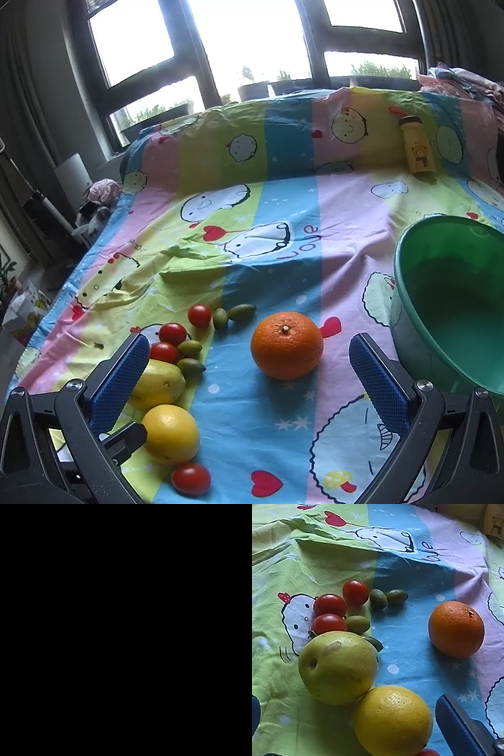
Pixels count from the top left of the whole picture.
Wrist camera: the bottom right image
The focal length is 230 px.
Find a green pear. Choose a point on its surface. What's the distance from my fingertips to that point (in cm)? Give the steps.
Where the fingertips would meet: pixel (351, 693), depth ≈ 13.1 cm
Green pear: pixel (336, 666), depth ≈ 14.1 cm
Ahead = object depth - fingertip depth = 14.1 - 13.1 = 1.0 cm
Right of the fingertips ≈ -0.9 cm
Down from the fingertips ≈ -1.4 cm
Straight-line distance = √(ahead² + right² + down²) = √(1.0² + (-0.9)² + (-1.4)²) = 1.9 cm
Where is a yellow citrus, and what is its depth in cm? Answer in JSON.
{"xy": [391, 723], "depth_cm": 13.0}
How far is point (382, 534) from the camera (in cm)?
33.4
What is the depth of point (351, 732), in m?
0.16
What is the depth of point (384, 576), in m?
0.27
